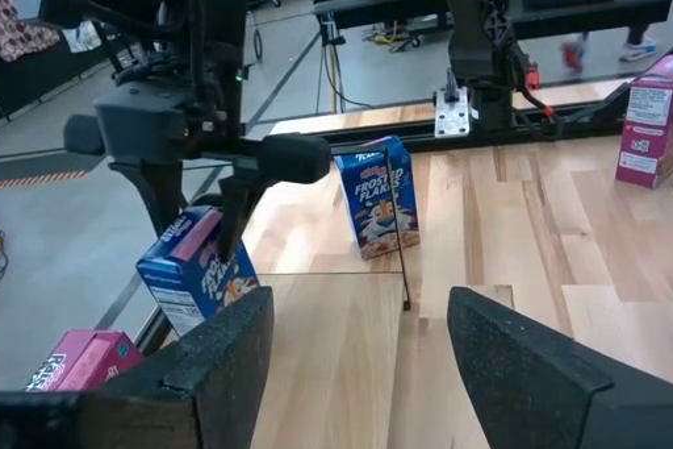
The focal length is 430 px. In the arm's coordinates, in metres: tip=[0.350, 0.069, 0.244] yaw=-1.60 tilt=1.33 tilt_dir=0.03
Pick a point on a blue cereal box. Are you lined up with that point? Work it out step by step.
Blue cereal box: at (195, 283)
Going straight down, the gripper lands: below the picture
Gap right in the picture ≈ -0.130 m
Gap up in the picture ≈ 0.152 m
Picture right, in the arm's axes = (cos(yaw), sin(yaw)) = (cos(-1.60), sin(-1.60)) = (-0.029, -1.000)
Picture up, in the arm's axes = (-sin(yaw), cos(yaw)) = (1.000, -0.029)
Move = gap right * picture right + gap up * picture up = -0.130 * (-0.029, -1.000) + 0.152 * (1.000, -0.029) = (0.156, 0.126) m
Goal = tip + move = (0.350, 0.069) + (0.156, 0.126) = (0.506, 0.195) m
Distance to move = sqrt(0.156^2 + 0.126^2) = 0.201 m
Lined up (within 0.02 m)? 0.201 >= 0.02, so no
